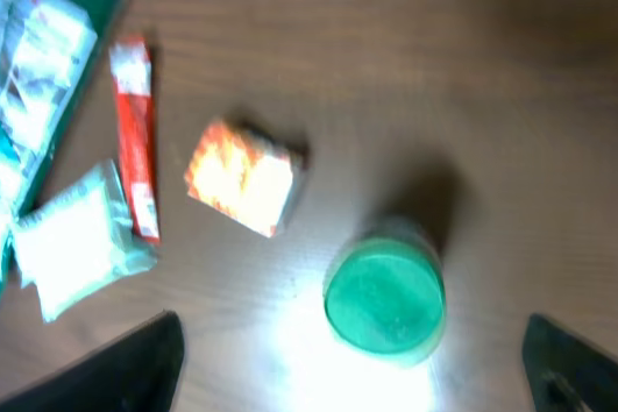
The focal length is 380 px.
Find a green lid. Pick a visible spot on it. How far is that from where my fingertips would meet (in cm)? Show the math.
Where the fingertips would meet: pixel (348, 346), depth ≈ 9.5 cm
Green lid: pixel (384, 309), depth ≈ 18.5 cm
Ahead = object depth − fingertip depth = 18.5 − 9.5 = 9.0 cm
Right of the fingertips ≈ 1.8 cm
Down from the fingertips ≈ 1.5 cm
Distance = √(ahead² + right² + down²) = √(9.0² + 1.8² + 1.5²) = 9.3 cm
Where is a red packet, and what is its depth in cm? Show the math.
Pixel: (128, 58)
Opposite edges: (128, 40), (145, 238)
Size in the image = √((145 − 128)² + (238 − 40)²) = 199 px
Actual size ≈ 16.2 cm
Distance = focal length × actual size / size in the image = 380 × 16.2 / 199 = 30.9 cm
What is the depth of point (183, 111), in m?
0.302
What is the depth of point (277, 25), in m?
0.280
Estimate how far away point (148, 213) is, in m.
0.308
